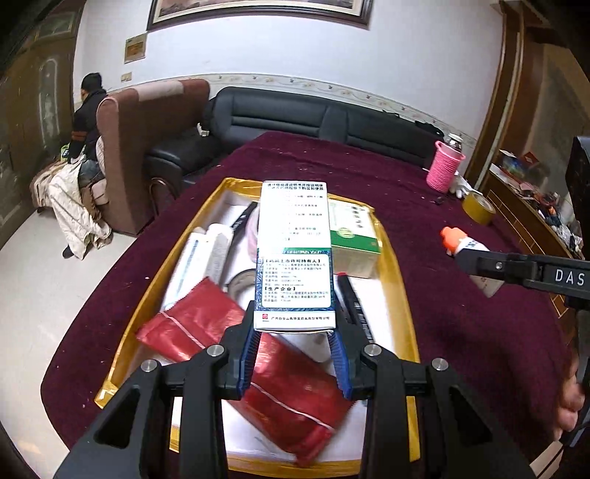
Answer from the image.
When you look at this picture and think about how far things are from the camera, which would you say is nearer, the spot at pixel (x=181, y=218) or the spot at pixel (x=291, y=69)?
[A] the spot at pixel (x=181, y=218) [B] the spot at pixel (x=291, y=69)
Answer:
A
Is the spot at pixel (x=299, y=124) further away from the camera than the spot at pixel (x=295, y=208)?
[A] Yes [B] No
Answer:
A
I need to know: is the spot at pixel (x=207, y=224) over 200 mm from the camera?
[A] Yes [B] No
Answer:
A
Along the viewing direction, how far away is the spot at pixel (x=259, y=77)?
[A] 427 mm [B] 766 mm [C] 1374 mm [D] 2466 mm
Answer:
C
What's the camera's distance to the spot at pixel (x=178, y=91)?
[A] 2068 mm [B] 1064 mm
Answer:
B
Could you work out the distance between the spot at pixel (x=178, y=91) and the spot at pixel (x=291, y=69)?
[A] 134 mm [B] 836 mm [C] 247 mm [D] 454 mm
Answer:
B
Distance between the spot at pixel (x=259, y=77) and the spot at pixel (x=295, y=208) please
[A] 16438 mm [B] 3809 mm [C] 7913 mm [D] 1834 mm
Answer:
D
